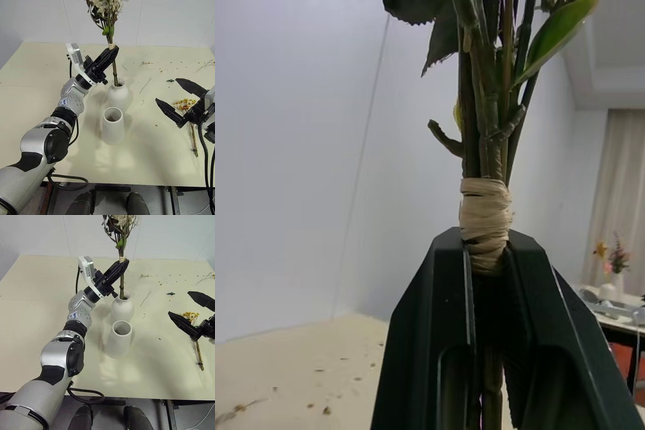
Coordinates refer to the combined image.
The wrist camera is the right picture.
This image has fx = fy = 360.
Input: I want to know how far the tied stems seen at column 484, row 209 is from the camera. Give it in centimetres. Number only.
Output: 7.8
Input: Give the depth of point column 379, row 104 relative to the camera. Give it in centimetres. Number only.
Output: 75.0
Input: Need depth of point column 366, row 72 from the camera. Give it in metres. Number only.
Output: 0.705
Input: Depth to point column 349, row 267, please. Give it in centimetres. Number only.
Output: 77.0
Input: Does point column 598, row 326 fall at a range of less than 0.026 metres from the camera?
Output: no
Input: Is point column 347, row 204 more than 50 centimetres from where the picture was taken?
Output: yes
